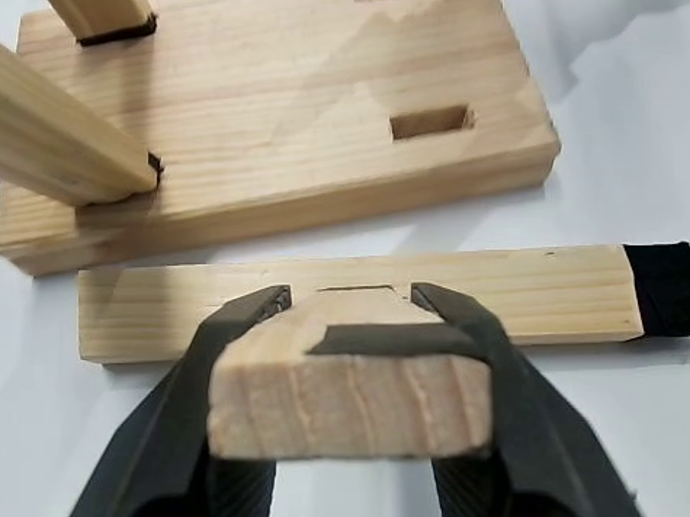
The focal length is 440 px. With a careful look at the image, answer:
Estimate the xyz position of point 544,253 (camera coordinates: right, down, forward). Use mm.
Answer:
(73, -2, 164)

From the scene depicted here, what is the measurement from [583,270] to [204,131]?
0.158 m

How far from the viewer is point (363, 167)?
0.176 meters

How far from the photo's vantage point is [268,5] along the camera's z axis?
21.4 cm

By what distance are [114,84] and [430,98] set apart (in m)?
0.139

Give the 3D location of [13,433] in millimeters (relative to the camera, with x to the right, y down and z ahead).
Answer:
(-122, 64, 159)

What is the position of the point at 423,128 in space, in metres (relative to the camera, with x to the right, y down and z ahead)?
(0.033, -0.055, 0.189)

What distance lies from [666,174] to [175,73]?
22.1cm

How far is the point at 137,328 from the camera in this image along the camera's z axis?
0.515 ft

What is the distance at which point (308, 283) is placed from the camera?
159 millimetres

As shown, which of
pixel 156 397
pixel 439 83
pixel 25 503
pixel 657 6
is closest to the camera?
pixel 156 397

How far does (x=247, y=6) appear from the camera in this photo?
0.214 meters

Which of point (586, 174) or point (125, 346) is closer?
point (125, 346)

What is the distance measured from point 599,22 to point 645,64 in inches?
1.31

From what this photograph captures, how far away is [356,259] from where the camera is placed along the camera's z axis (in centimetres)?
16.3

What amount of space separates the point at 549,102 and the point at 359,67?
0.093 meters

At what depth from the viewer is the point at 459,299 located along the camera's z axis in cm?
8.9

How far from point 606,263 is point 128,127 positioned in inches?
7.74

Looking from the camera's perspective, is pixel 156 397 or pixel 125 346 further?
pixel 125 346

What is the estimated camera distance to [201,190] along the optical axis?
0.173 m

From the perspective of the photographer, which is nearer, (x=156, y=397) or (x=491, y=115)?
(x=156, y=397)

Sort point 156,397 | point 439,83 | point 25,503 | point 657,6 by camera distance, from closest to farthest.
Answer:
point 156,397
point 25,503
point 439,83
point 657,6

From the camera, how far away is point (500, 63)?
194 mm
